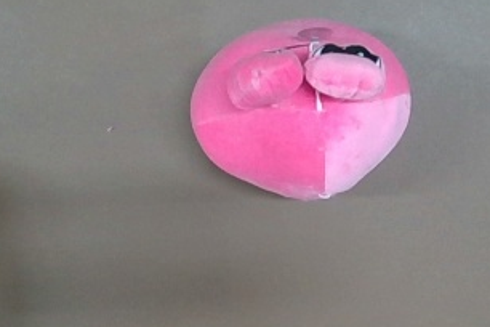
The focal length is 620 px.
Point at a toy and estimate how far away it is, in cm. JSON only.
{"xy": [301, 122], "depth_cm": 45.9}
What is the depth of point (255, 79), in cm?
41.1
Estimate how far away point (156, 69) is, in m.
0.60
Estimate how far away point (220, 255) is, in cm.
63.5
